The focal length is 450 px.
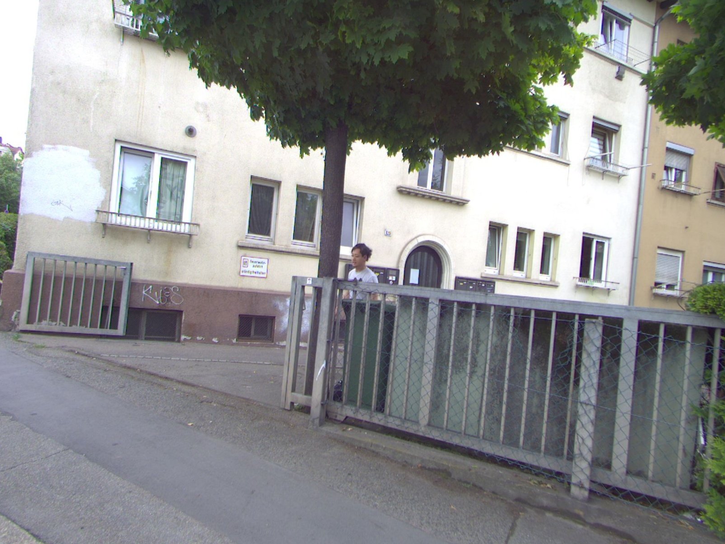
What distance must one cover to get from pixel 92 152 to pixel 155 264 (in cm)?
185

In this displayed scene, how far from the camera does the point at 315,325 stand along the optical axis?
13.5 feet

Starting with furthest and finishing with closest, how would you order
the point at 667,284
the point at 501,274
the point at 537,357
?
the point at 667,284 → the point at 501,274 → the point at 537,357

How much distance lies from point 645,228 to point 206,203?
38.6ft

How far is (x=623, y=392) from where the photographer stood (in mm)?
2808

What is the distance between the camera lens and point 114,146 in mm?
7030

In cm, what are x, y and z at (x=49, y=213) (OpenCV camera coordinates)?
(-468, -84, 664)

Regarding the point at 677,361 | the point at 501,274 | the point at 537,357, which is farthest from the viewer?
the point at 501,274

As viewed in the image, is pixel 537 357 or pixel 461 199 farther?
pixel 461 199

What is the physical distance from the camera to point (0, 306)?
24.1 feet

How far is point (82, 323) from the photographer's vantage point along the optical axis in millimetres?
6779

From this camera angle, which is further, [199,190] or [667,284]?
[667,284]

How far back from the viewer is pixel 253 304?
7902 mm

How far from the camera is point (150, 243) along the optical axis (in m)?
7.25

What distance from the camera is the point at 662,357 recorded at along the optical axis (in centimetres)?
277

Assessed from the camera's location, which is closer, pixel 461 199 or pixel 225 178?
pixel 225 178

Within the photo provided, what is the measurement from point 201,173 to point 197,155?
1.00ft

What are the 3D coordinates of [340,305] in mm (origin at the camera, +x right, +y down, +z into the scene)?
(-192, 277, 3839)

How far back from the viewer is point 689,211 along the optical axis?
44.0 ft

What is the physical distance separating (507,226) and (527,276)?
1.34m

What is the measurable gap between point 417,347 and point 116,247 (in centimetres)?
562

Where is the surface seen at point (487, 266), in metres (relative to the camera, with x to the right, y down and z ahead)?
(2.92, -0.12, 10.54)

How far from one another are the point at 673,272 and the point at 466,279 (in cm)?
768
